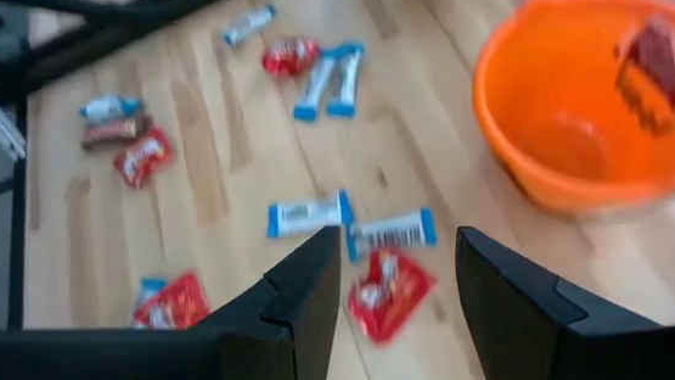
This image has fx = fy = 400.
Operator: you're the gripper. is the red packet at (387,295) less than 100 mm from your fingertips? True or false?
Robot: false
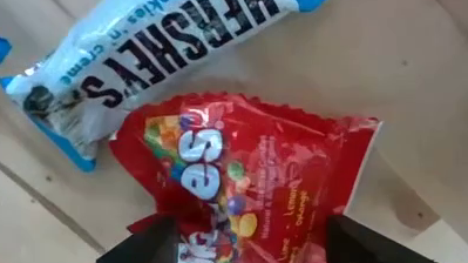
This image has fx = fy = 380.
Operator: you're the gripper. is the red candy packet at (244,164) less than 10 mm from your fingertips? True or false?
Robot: false
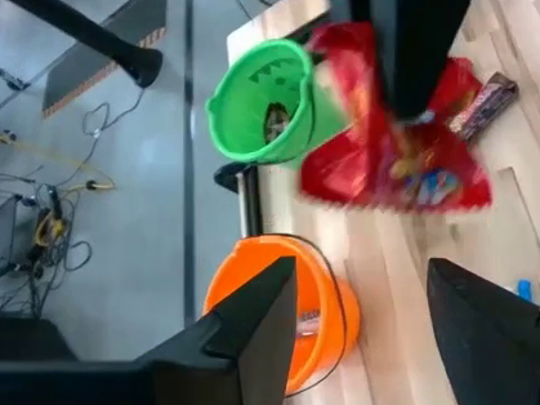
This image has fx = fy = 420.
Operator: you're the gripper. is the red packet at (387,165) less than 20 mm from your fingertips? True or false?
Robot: false
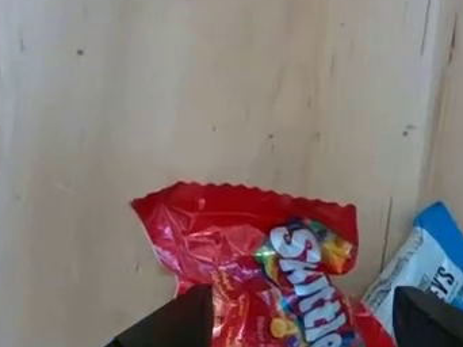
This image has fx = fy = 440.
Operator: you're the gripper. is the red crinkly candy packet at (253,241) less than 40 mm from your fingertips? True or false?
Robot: true
